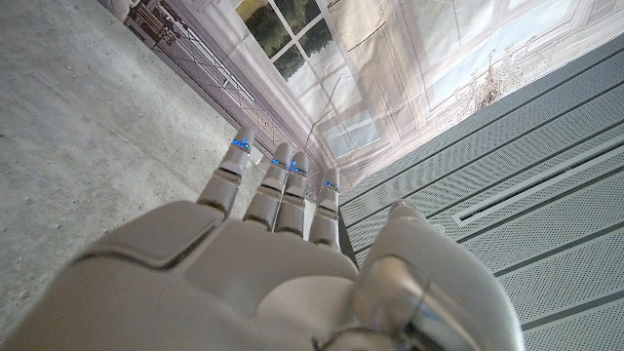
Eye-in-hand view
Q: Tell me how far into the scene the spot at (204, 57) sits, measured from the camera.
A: approximately 528 mm
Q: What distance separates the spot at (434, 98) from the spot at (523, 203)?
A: approximately 967 mm
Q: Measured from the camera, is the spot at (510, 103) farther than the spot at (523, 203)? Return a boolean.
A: true
